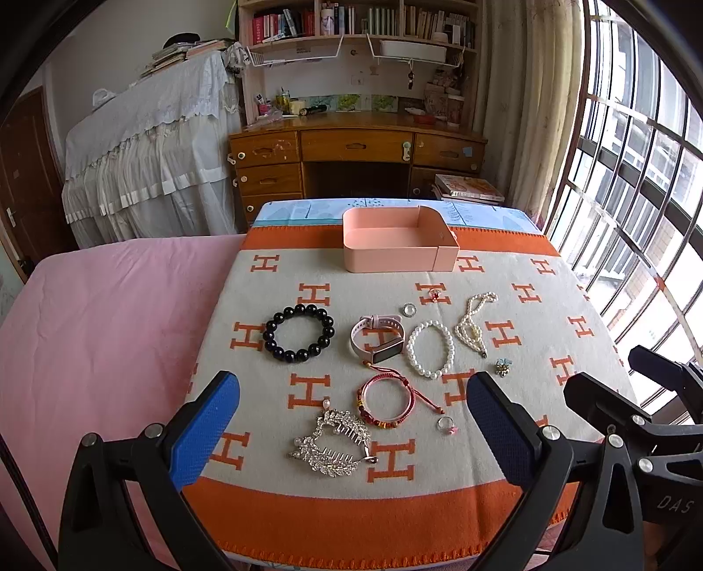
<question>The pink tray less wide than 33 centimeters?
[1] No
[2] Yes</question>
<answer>2</answer>
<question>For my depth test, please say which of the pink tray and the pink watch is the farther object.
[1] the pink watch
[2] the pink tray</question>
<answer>2</answer>
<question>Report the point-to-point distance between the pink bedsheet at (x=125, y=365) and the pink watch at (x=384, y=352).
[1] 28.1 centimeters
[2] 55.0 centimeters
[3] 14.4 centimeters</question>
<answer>2</answer>
